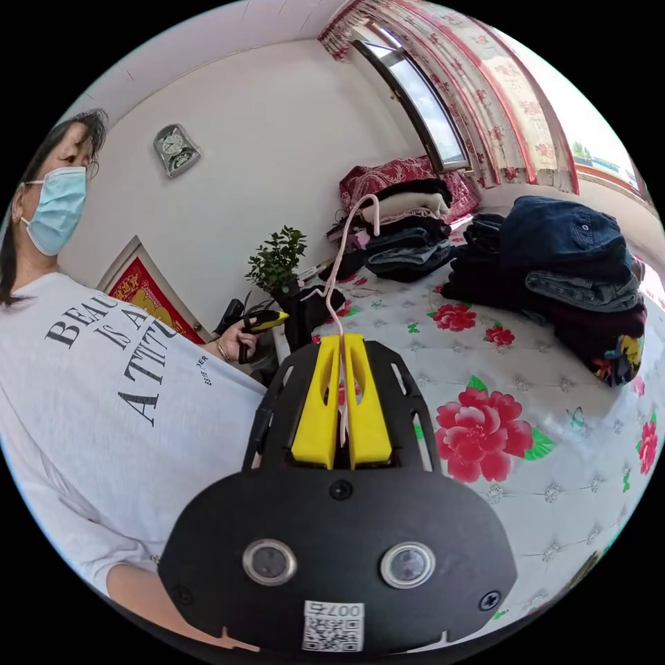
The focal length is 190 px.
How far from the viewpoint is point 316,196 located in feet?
4.492

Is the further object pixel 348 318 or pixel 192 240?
pixel 192 240

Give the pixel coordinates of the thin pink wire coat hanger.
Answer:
[336, 269]

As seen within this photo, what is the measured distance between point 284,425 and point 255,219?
170.3 cm

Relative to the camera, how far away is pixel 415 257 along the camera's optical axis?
2.334 ft

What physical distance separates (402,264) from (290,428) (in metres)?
0.866

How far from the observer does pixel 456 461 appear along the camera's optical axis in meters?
0.272

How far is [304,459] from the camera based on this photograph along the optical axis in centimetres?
5.8

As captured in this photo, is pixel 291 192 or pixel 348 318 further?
pixel 291 192

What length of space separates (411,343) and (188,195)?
1.871 metres

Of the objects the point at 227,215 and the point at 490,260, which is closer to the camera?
the point at 490,260

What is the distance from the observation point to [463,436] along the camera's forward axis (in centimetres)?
30.1

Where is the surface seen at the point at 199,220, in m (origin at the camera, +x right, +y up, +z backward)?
(-1.066, 0.944, -1.165)

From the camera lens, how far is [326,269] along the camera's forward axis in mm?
1377

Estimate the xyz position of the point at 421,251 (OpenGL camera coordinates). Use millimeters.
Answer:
(357, 351, -691)

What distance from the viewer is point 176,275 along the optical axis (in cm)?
127.8

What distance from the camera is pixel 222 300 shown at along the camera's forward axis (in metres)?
1.497

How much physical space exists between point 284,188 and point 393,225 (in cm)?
112.1
